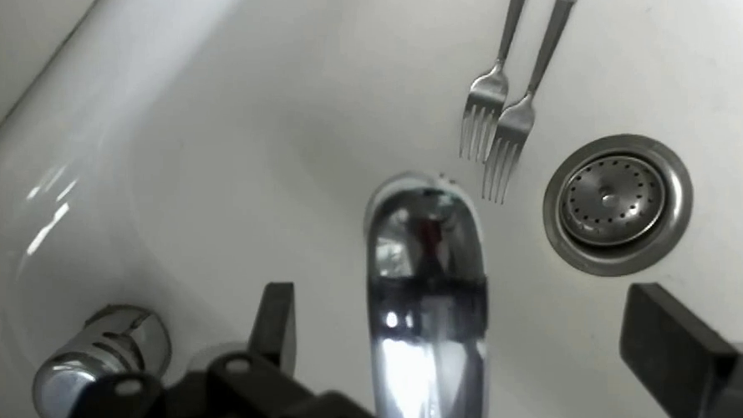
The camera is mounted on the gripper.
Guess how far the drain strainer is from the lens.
48.5cm

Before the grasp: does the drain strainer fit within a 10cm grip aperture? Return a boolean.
true

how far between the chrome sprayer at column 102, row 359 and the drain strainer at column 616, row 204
39.7cm

